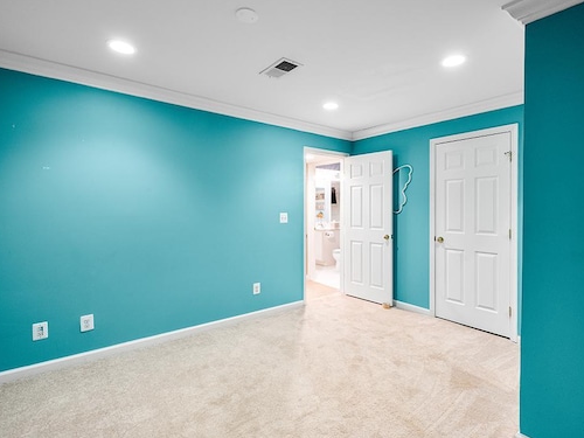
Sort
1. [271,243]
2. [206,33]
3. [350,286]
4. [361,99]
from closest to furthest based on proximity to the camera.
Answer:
[206,33], [361,99], [271,243], [350,286]

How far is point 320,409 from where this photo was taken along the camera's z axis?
206 centimetres

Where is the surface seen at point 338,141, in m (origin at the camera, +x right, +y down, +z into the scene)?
(0.69, -1.14, 4.72)

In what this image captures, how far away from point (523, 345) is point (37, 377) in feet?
11.1

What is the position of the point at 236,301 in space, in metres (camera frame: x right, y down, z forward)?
(-0.64, 0.96, 3.68)

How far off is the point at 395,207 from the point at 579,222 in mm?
2733

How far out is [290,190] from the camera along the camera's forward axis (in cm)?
414

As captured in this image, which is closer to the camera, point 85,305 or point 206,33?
point 206,33

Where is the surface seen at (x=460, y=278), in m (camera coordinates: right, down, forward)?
(1.93, 0.68, 3.58)

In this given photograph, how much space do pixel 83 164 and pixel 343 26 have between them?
2343 millimetres

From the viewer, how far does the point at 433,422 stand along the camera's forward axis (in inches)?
75.2

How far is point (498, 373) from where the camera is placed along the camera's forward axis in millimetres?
2482

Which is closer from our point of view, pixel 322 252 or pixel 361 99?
pixel 361 99

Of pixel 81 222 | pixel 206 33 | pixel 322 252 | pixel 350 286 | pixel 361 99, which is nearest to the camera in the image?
pixel 206 33

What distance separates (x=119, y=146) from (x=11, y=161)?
76 centimetres

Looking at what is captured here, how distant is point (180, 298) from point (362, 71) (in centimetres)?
275

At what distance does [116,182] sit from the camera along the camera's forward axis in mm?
2912

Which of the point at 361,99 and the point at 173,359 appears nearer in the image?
the point at 173,359

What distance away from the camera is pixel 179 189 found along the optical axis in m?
3.28

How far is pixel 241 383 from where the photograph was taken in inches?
94.3

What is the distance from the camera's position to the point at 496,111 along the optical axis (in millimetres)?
3298

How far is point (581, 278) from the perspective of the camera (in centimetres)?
152

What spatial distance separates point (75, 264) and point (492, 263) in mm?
3997
